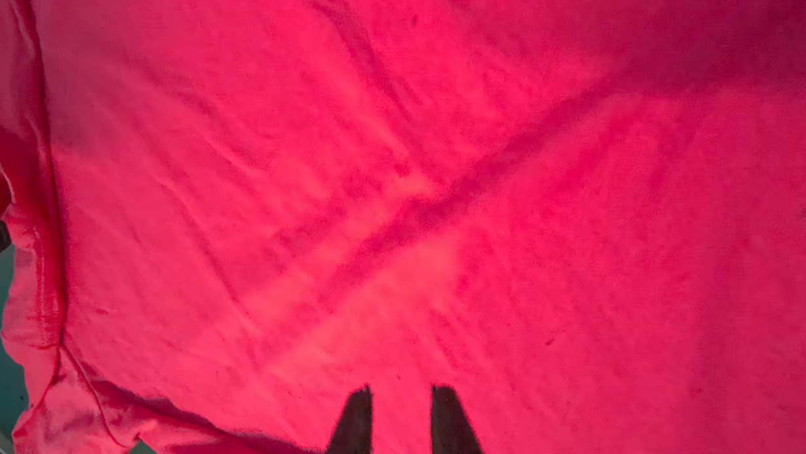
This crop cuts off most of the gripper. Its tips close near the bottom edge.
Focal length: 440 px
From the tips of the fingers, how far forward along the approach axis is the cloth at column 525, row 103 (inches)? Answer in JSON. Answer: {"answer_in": 4.1}
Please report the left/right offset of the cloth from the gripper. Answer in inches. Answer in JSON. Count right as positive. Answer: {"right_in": 2.2}
